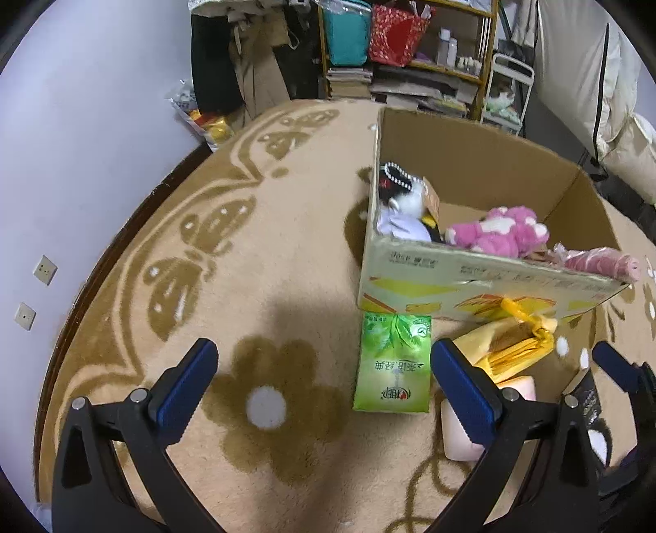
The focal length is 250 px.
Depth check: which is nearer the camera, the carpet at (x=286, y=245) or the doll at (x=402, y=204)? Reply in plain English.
Of the carpet at (x=286, y=245) and the doll at (x=402, y=204), the lower depth value goes to the doll.
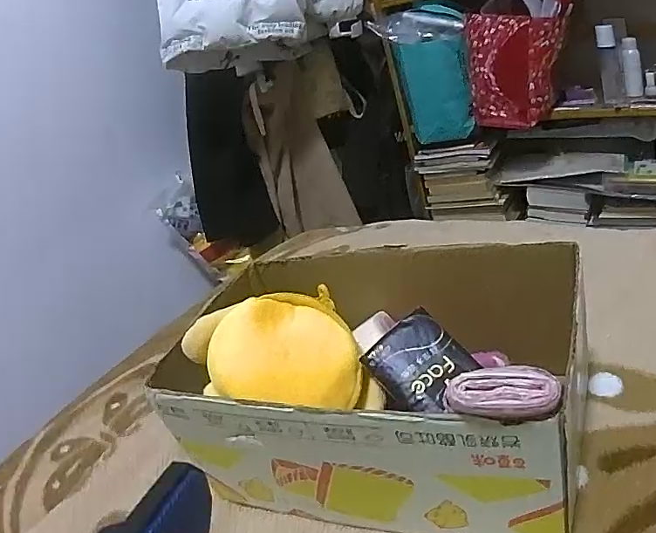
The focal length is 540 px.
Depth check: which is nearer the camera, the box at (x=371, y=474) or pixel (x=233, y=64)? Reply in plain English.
Of the box at (x=371, y=474) and pixel (x=233, y=64), the lower depth value goes to the box at (x=371, y=474).
